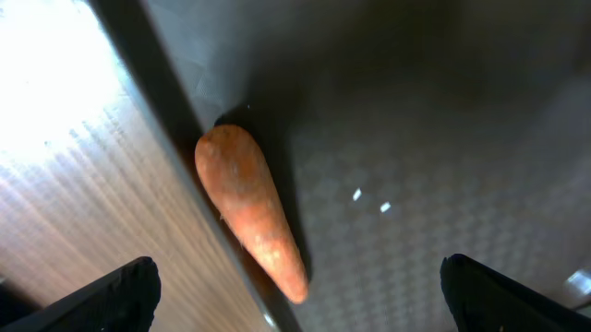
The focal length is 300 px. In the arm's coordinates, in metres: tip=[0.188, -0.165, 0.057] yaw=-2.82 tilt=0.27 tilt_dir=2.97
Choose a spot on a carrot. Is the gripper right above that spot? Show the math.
Carrot: at (233, 170)
Going straight down, the gripper lands at: (272, 189)
Error right in the image ≈ -0.015 m
Error up in the image ≈ 0.015 m
Image right, in the arm's axes = (cos(yaw), sin(yaw)) = (cos(-2.82), sin(-2.82)) = (-0.949, -0.316)
Image up, in the arm's axes = (-sin(yaw), cos(yaw)) = (0.316, -0.949)
Move = error right × image right + error up × image up = -0.015 × (-0.949, -0.316) + 0.015 × (0.316, -0.949) = (0.019, -0.009) m
Target = tip + move = (0.188, -0.165) + (0.019, -0.009) = (0.207, -0.174) m
Distance to move = √(0.019² + (-0.009)²) = 0.021 m
Lined up (within 0.02 m)? 0.021 ≥ 0.02, so no
